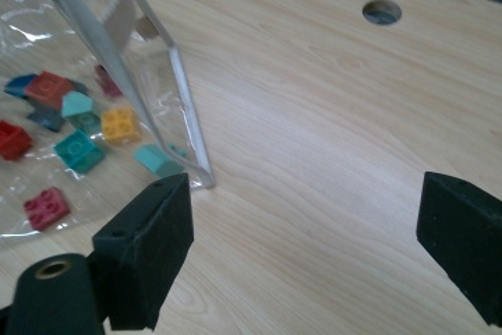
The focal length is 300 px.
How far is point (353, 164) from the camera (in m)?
0.30
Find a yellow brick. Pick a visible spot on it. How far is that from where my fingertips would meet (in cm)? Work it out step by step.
Where the fingertips would meet: at (302, 185), depth ≈ 11.2 cm
Yellow brick: at (119, 124), depth ≈ 31.1 cm
Ahead = object depth - fingertip depth = 31.1 - 11.2 = 19.9 cm
Right of the fingertips ≈ -17.3 cm
Down from the fingertips ≈ -5.0 cm
Distance = √(ahead² + right² + down²) = √(19.9² + (-17.3)² + (-5.0)²) = 26.8 cm
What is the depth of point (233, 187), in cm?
29.5
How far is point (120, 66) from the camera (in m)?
0.15
